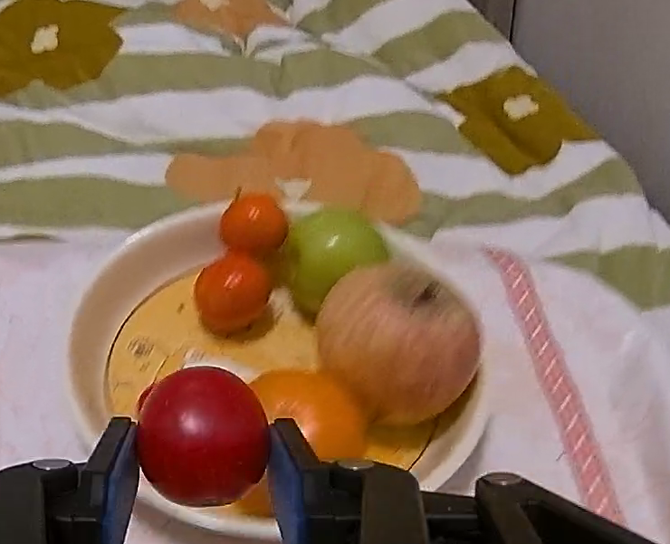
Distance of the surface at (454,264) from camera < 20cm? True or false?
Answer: False
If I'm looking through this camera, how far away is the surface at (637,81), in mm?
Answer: 1054mm
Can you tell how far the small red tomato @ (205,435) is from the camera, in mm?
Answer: 130mm
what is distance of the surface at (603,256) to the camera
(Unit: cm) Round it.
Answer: 66cm
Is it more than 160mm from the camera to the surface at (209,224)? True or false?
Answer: True
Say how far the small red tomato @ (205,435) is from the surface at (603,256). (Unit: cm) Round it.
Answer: 62cm
